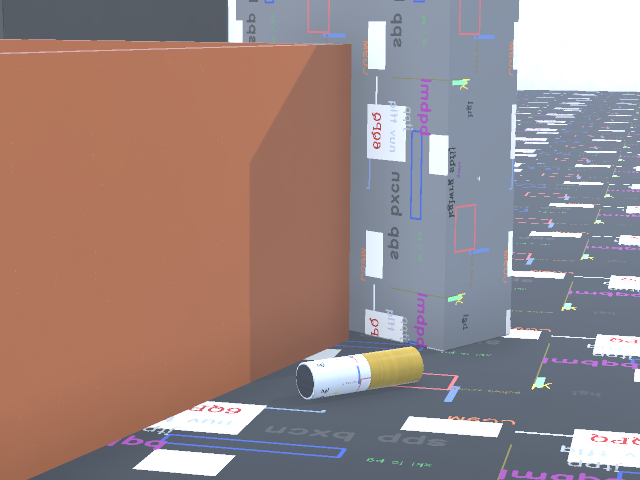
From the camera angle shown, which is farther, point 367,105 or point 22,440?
point 367,105

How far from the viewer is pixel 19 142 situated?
1.747 feet

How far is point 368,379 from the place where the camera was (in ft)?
2.23

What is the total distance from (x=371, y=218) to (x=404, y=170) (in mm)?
39

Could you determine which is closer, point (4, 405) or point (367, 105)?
point (4, 405)

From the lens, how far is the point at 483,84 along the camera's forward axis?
0.77 meters

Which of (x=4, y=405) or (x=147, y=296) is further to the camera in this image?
(x=147, y=296)

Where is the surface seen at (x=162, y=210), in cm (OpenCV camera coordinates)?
(-7.1, -1.3, 62.1)

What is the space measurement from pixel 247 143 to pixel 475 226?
0.16 metres

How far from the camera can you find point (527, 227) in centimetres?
123.3

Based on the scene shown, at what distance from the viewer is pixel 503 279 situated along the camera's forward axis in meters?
0.80

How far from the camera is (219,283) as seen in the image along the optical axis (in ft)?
2.19

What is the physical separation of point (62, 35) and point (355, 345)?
1.679 ft

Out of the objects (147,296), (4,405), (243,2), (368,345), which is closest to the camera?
(4,405)

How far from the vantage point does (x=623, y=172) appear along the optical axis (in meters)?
1.69

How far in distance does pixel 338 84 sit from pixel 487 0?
0.10m

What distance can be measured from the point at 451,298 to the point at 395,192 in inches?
2.69

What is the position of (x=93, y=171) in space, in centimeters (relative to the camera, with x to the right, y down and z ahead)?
(-9.5, -2.9, 57.5)

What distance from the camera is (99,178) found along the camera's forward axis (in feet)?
1.90

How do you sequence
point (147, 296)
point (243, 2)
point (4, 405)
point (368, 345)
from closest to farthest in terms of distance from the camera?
point (4, 405) < point (147, 296) < point (368, 345) < point (243, 2)

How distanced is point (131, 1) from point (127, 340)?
0.77 m

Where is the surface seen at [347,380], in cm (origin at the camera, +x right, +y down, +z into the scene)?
(1.3, 6.9, 67.2)

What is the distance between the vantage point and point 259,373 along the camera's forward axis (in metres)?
0.71
